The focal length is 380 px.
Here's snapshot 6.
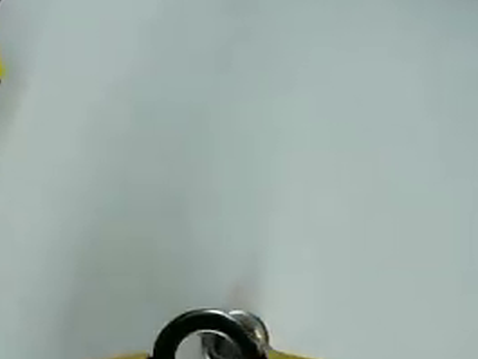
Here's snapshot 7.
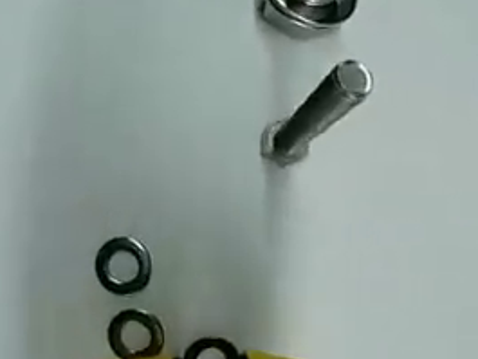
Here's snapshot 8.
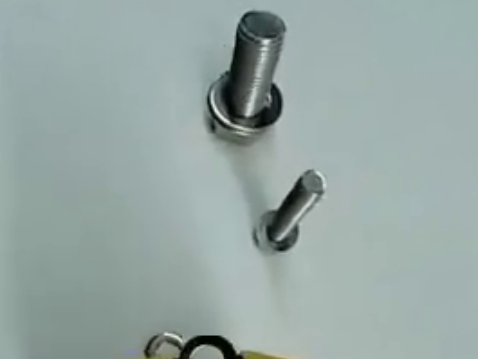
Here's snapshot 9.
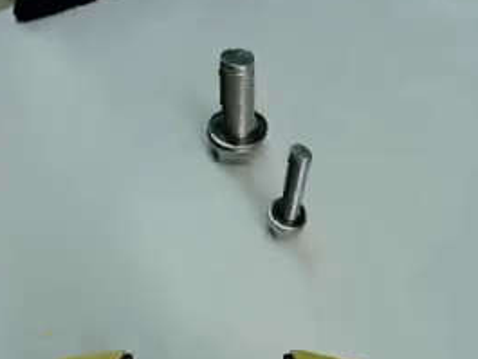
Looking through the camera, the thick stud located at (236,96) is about 199mm away.
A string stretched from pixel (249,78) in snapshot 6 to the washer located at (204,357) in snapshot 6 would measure 175mm.
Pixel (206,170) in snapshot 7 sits 130mm from the camera.
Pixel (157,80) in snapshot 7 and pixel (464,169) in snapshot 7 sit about 132mm from each other.
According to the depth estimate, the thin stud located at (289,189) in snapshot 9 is 181mm from the camera.
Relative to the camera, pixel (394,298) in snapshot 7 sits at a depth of 133mm.
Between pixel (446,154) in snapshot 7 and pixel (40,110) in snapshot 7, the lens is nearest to pixel (40,110) in snapshot 7.
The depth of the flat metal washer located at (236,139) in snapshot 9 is 220mm.
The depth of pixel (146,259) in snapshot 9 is 191mm.
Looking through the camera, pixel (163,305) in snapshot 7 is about 121mm away.
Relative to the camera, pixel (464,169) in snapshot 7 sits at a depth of 146mm.
